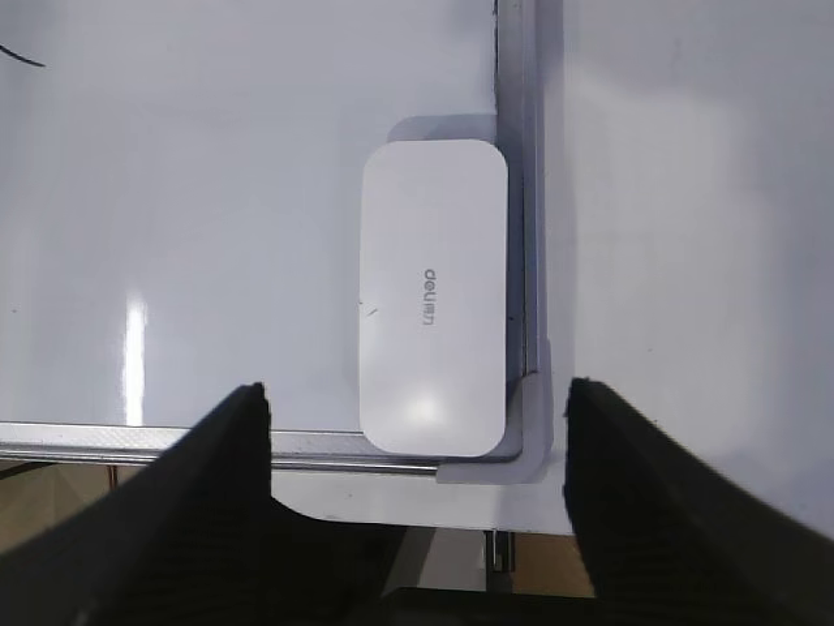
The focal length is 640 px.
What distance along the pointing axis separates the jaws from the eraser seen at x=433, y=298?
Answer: 136 mm
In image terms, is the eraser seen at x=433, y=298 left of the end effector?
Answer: no
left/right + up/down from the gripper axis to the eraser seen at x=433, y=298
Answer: 10 mm to the right, 38 mm down
